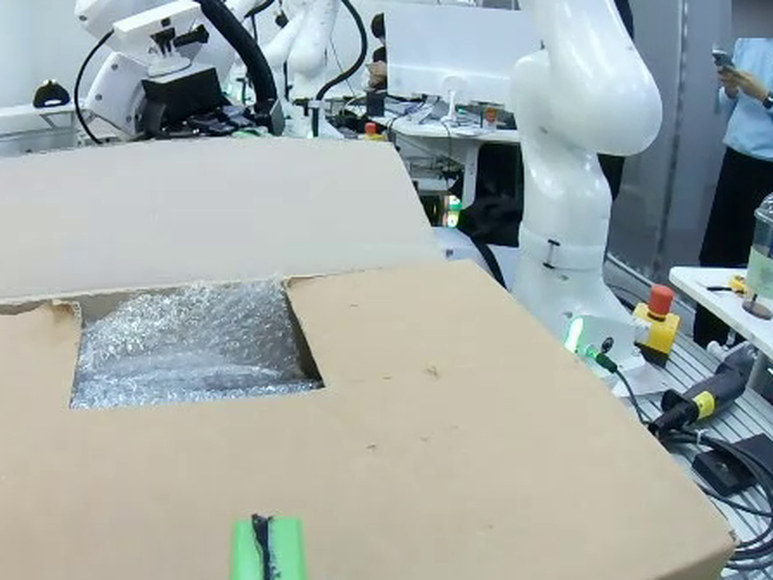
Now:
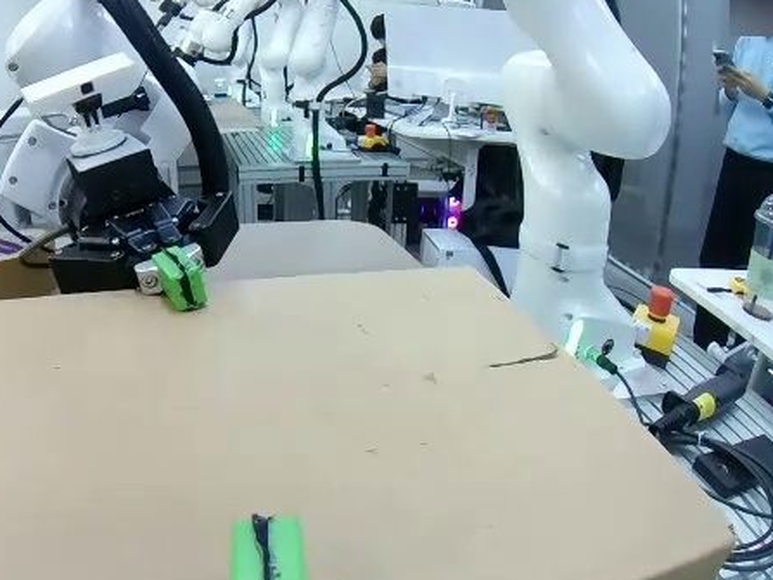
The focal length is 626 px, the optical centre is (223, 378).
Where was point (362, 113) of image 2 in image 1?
[362, 111]
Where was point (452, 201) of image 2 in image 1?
[451, 200]
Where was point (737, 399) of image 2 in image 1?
[736, 397]
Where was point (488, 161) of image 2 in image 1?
[488, 160]
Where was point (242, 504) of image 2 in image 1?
[243, 503]
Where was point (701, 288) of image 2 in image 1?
[701, 287]
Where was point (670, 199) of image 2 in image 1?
[669, 198]
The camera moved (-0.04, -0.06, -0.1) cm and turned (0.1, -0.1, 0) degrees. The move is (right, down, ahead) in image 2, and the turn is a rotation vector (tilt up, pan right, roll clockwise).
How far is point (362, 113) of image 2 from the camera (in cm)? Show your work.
Same point in image 1: (362, 111)
Lens distortion: too large to triangulate
Depth by eye ≈ 255.1 cm
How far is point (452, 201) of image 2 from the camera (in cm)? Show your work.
Same point in image 1: (451, 200)
Lens distortion: too large to triangulate
Depth by eye ≈ 228.6 cm
